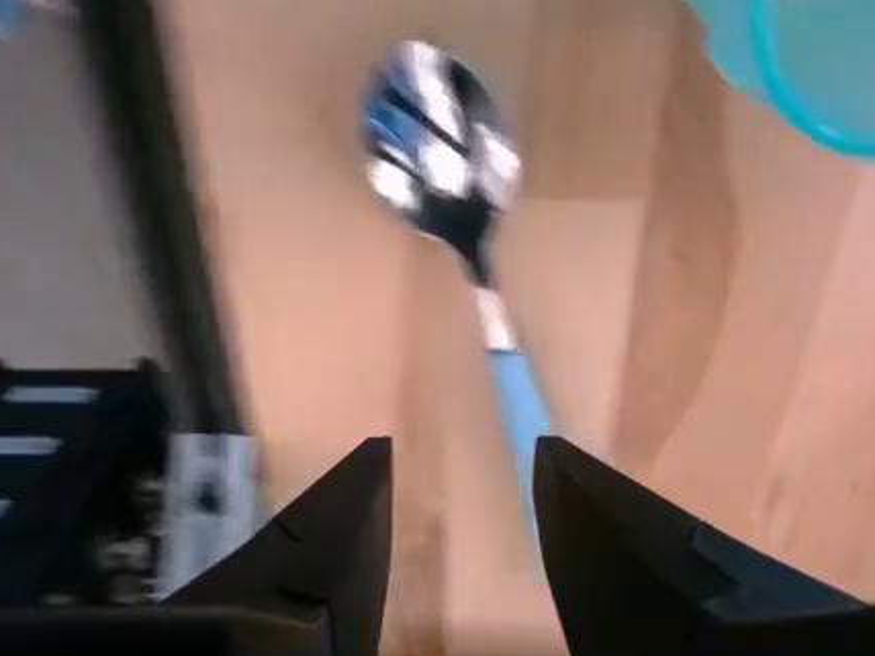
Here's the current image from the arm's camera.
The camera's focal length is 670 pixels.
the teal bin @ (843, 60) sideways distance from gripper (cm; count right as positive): 7
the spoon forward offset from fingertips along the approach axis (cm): 4
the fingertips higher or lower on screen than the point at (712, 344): lower
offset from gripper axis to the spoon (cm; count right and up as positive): -1, 5
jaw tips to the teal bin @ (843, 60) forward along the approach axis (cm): 4
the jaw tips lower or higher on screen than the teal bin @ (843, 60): lower
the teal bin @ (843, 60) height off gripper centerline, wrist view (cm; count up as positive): 6
